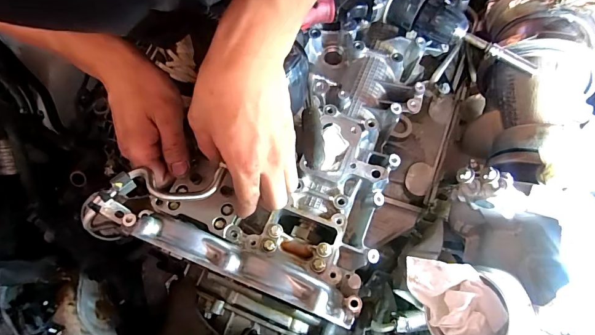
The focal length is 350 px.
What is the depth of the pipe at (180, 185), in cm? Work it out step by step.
Edge pixels: (129, 176), (225, 169)
Actual span ≈ 8.4 cm
Span in pixels = √((225 − 129)² + (176 − 169)²) = 96 px
Distance = focal length × actual span ÷ span in pixels = 350 × 8.4 ÷ 96 = 30.6 cm
